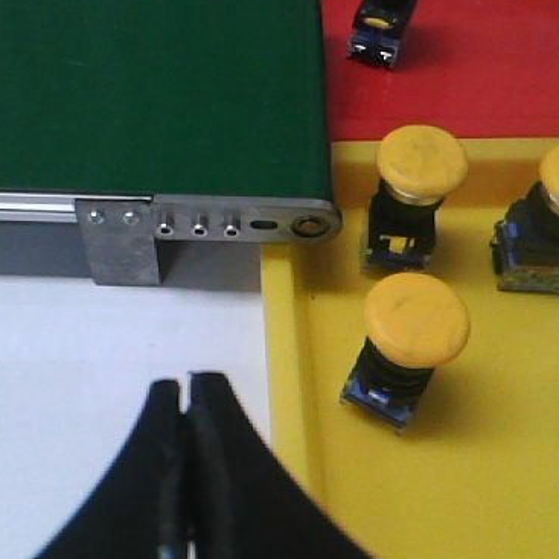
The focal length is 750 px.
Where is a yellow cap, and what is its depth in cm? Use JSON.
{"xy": [416, 320], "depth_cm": 27.2}
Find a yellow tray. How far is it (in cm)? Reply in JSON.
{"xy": [524, 492], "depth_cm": 31.0}
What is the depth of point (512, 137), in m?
0.382
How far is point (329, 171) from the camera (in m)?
0.326
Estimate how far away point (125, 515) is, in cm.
7.6
